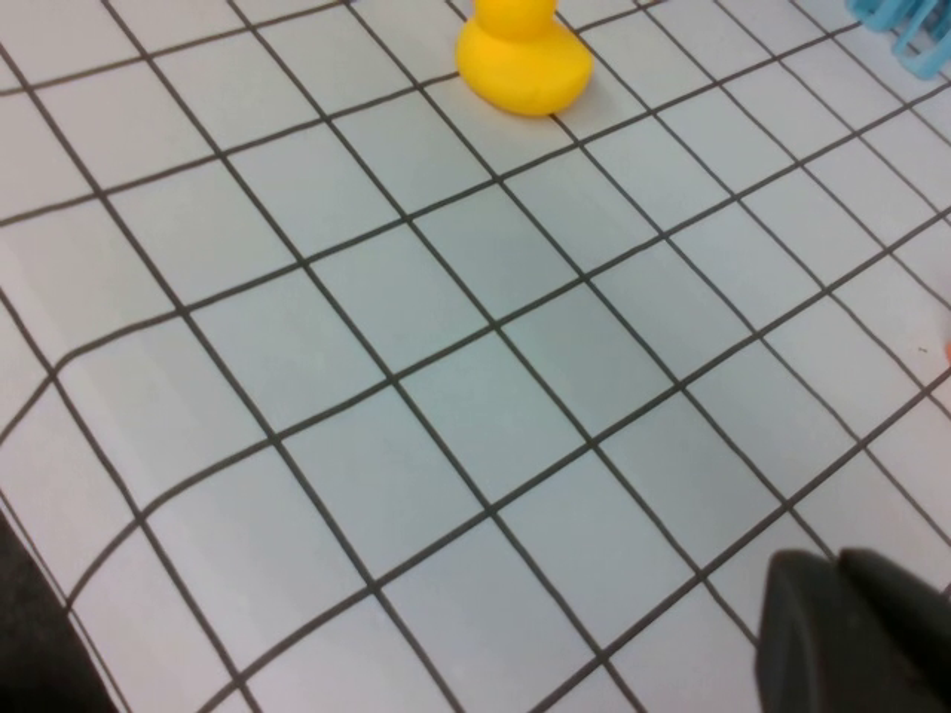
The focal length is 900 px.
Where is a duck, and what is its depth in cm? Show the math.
Position in the image: (520, 60)
Edge pixels: (456, 57), (590, 57)
Span in pixels = 590 − 456 = 134 px
Actual span ≈ 4.8 cm
Distance from the camera = focal length × actual span / span in pixels = 900 × 4.8 / 134 = 32.2 cm
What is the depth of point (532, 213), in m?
0.31
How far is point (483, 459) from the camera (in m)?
0.25
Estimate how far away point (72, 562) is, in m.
0.22
